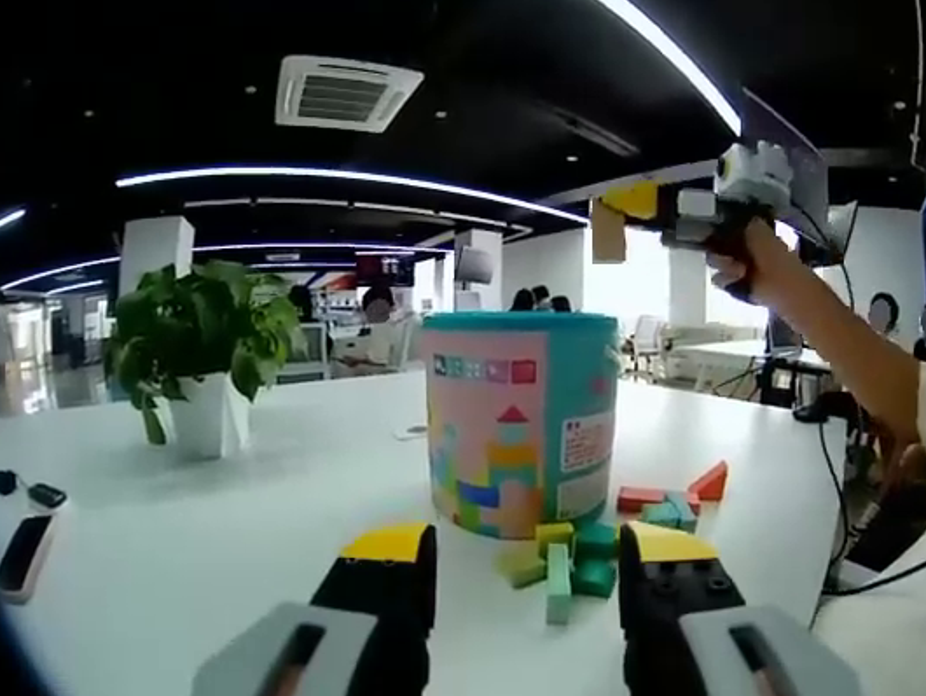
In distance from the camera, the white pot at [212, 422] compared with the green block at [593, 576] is farther.
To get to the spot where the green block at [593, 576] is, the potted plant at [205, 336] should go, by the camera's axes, 18.0 inches right, 7.6 inches down and 4.2 inches back.
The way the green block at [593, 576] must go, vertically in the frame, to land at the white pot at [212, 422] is up.
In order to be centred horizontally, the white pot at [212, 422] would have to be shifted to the right.
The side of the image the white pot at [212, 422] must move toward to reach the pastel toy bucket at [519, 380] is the right.
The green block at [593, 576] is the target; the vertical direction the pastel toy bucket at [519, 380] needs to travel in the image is down.
